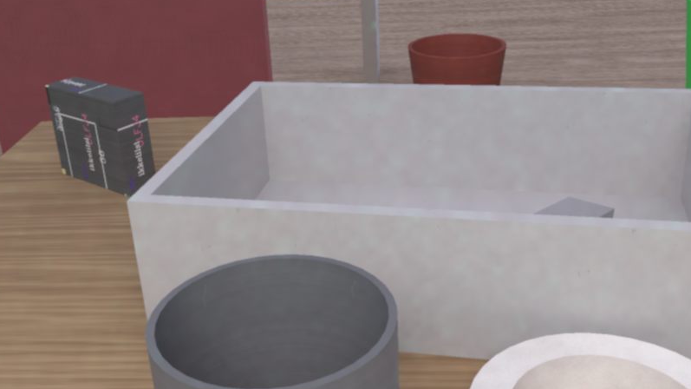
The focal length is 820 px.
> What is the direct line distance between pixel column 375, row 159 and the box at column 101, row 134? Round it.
roughly 20 centimetres
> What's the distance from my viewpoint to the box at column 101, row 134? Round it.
roughly 58 centimetres
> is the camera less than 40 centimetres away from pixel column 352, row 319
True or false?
true
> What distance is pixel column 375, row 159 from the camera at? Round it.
roughly 58 centimetres
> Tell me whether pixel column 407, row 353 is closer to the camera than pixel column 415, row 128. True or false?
true
